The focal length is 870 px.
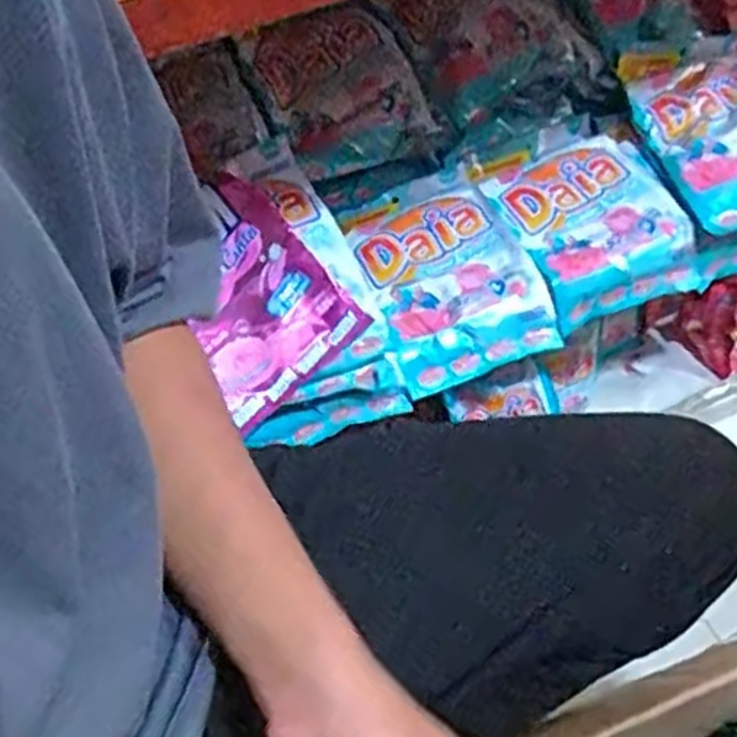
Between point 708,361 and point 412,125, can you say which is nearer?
point 412,125

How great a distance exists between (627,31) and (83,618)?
0.759 metres

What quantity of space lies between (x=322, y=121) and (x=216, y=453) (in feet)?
1.597

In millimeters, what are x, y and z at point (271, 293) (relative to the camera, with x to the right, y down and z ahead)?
(-77, -60, 693)

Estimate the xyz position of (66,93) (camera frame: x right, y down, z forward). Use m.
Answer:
(-0.102, -0.093, 0.294)

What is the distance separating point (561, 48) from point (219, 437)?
0.599 m

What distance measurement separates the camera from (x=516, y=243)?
770mm

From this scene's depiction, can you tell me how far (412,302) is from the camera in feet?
2.463

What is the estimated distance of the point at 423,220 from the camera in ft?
2.636

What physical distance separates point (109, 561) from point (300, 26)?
655 millimetres

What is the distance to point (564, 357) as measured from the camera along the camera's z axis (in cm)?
100.4

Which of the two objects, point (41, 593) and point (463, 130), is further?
point (463, 130)

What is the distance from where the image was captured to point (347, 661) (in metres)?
0.367

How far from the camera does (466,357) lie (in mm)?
737

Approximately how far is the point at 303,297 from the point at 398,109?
0.784 feet

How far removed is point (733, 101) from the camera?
0.822m

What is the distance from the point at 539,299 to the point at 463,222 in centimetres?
10.3

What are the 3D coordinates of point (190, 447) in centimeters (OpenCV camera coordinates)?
(-8.6, 3.8, 42.1)

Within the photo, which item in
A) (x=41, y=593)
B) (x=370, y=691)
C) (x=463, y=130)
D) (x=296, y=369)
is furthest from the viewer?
(x=463, y=130)

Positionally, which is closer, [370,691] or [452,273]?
[370,691]

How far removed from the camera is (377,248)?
0.793 m

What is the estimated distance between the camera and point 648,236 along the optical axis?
77.4cm

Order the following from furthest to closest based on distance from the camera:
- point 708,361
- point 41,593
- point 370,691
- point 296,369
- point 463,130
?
point 708,361 → point 463,130 → point 296,369 → point 370,691 → point 41,593
